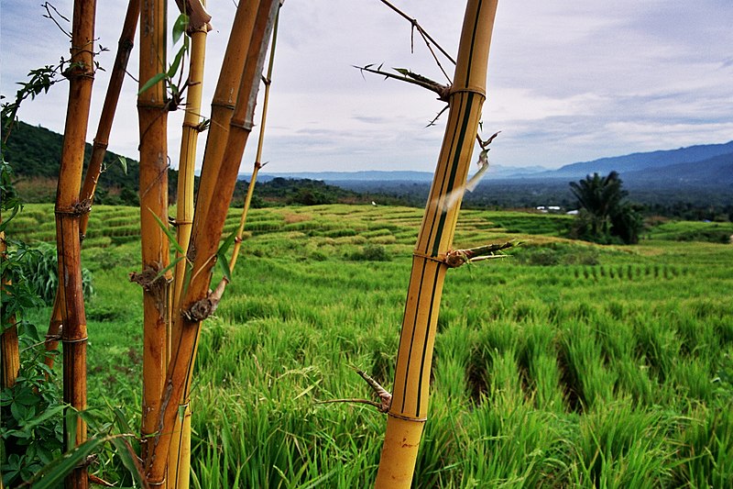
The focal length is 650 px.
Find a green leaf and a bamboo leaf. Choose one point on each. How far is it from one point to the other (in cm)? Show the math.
Green leaf: pixel (224, 256), depth ≈ 159.2 cm
Bamboo leaf: pixel (168, 233), depth ≈ 153.1 cm
Offset in the image plane ≈ 13.0 cm
Depth offset = 159.2 − 153.1 = 6.1 cm
Distance = √(offset in the image plane² + depth offset²) = √(13.0² + 6.1²) = 14.4 cm
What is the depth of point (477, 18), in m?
1.835
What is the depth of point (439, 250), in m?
1.928
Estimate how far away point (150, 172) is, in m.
1.943
